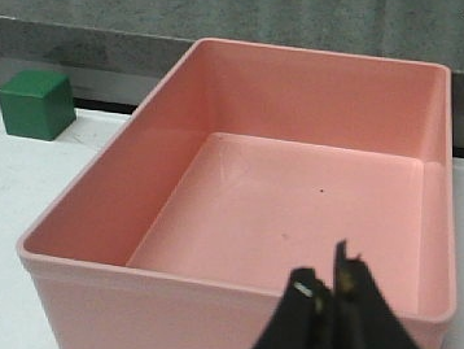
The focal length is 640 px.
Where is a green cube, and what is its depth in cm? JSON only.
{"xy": [35, 101], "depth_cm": 60.6}
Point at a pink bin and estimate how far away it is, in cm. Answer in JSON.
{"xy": [263, 155], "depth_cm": 61.8}
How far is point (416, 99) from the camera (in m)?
0.595
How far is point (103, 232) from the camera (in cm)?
43.8
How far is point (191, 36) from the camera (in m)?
0.633
